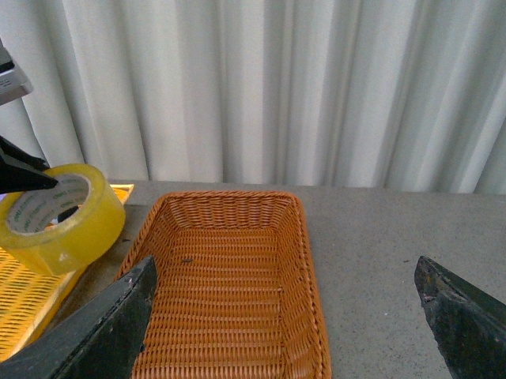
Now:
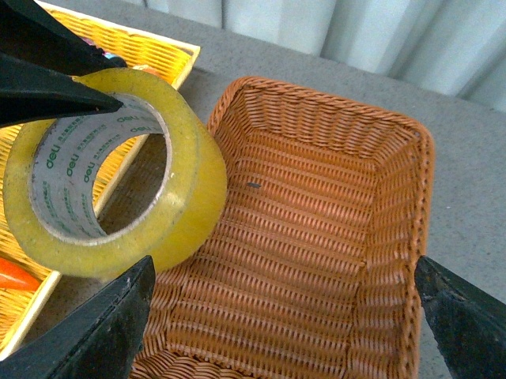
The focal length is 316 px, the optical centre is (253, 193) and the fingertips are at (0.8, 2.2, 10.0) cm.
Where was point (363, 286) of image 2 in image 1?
[283, 302]
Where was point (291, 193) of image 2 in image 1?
[216, 259]
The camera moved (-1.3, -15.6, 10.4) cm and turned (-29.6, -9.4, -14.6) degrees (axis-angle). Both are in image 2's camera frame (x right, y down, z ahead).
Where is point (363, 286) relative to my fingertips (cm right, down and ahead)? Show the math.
Match in image 1: (283, 302)
Lens distortion: small
Without the rotation = (283, 302) rotated by (29.6, 9.4, 14.6) degrees = (327, 147)
Parallax in y = 147 − 286 = -139 px
Pixels from centre = 147 − 193 = -46 px
Depth = (focal length × move down − pixels from centre × move ahead) ÷ parallax = (316 × (-15.6) − (-46) × 10.4) ÷ (-139) = (-4929.6 − (-478.4)) ÷ (-139) = -4451.2 ÷ (-139) = 32.0 cm
Right of the camera = (x − centre x) × depth ÷ focal length = (363 − 253) × 32.0 ÷ 316 = 11.1 cm
Down from the camera = (y − centre y) × depth ÷ focal length = (286 − 193) × 32.0 ÷ 316 = 9.4 cm
Offset = (right, down, depth) − fingertips = (11.1, 9.4, 32.0) − (0.8, 2.2, 10.0) = (10.3, 7.2, 22.0) cm
Between the fingers? no
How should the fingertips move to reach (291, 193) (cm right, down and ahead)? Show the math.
Match in image 1: (216, 259)
Lens distortion: small
Without the rotation = (216, 259) rotated by (29.6, 9.4, 14.6) degrees = (274, 88)
Parallax in y = 88 − 193 = -105 px
Pixels from centre = 88 − 193 = -105 px
Depth = (focal length × move down − pixels from centre × move ahead) ÷ parallax = (316 × (-15.6) − (-105) × 10.4) ÷ (-105) = (-4929.6 − (-1092)) ÷ (-105) = -3837.6 ÷ (-105) = 36.5 cm
Right of the camera = (x − centre x) × depth ÷ focal length = (291 − 253) × 36.5 ÷ 316 = 4.4 cm
Down from the camera = (y − centre y) × depth ÷ focal length = (193 − 193) × 36.5 ÷ 316 = 0.0 cm
Offset = (right, down, depth) − fingertips = (4.4, 0.0, 36.5) − (0.8, 2.2, 10.0) = (3.6, -2.2, 26.5) cm
Between the fingers? no
